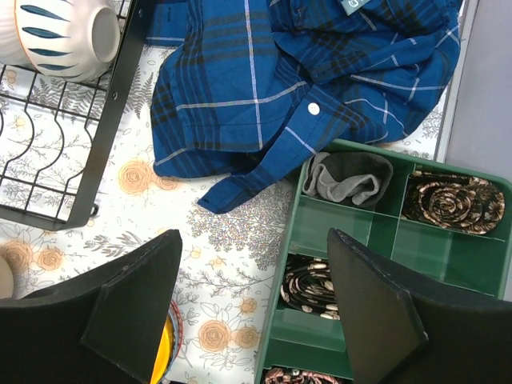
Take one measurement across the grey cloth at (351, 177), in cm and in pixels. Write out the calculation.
True span ≈ 8.2 cm
Edge pixels: (308, 169), (388, 184)
Span in pixels = sqrt((388 - 308)^2 + (184 - 169)^2) = 81 px
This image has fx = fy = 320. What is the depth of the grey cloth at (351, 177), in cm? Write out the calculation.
Depth = focal length * true span / span in pixels = 320 * 8.2 / 81 = 32.4 cm
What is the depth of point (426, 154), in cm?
40.9
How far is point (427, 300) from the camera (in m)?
0.065
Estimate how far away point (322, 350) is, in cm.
38.4
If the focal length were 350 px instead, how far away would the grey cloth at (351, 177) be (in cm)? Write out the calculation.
Depth = focal length * true span / span in pixels = 350 * 8.2 / 81 = 35.4 cm
